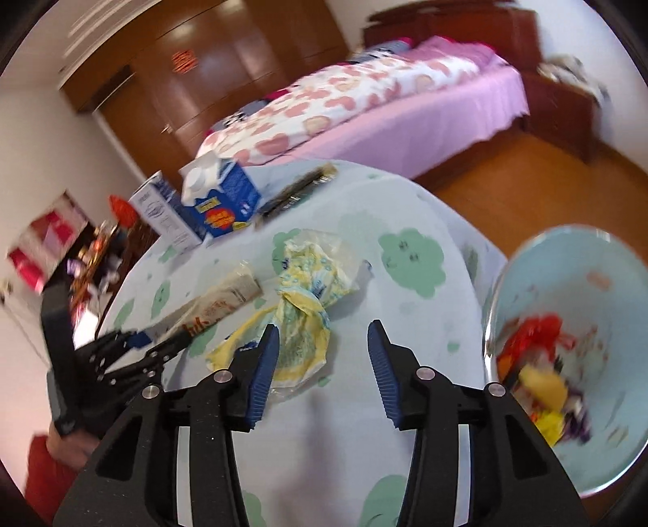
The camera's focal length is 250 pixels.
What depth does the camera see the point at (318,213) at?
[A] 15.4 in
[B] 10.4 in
B

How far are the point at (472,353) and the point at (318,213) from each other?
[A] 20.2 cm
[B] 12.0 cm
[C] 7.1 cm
A

